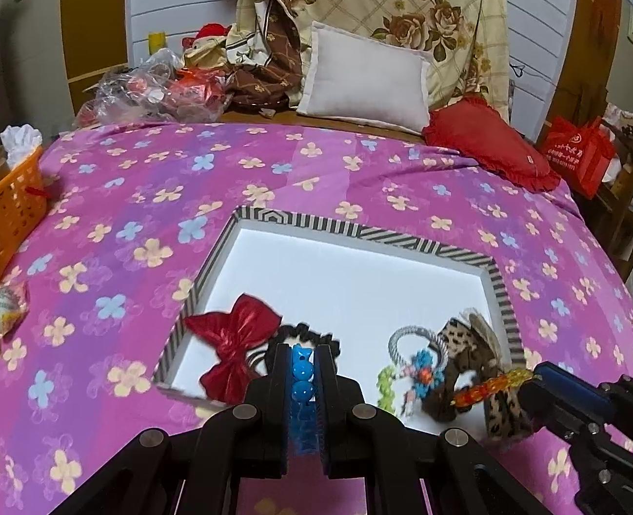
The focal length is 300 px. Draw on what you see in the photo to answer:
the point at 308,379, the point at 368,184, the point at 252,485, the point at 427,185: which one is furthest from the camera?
the point at 427,185

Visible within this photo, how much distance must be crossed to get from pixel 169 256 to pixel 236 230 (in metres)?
0.086

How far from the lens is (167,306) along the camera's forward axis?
0.275 m

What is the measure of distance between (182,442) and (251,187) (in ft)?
1.357

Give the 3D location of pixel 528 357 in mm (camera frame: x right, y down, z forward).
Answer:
(256, 111, 279)

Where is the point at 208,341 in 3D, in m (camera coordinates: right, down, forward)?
(-0.090, 0.069, 0.231)

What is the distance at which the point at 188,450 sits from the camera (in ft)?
0.200

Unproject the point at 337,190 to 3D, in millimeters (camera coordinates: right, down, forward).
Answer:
(32, -101, 442)

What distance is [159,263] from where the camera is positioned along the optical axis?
31.3 centimetres

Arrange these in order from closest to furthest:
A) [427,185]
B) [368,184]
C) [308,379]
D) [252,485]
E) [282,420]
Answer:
[282,420]
[308,379]
[252,485]
[368,184]
[427,185]

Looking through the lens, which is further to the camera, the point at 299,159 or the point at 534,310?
the point at 299,159

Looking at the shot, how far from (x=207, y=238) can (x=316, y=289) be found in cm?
14.9

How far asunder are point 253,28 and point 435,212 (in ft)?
2.661

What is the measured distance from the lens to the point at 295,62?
30.79 inches

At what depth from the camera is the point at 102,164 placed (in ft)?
1.515

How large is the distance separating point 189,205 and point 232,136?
254mm

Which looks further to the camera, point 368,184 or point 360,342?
point 368,184

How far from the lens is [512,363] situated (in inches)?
9.73

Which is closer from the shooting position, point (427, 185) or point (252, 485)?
point (252, 485)

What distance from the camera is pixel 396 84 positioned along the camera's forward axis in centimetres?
79.4

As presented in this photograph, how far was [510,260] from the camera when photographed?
40.2 cm

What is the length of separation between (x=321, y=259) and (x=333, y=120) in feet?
2.021

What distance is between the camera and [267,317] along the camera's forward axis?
258 millimetres
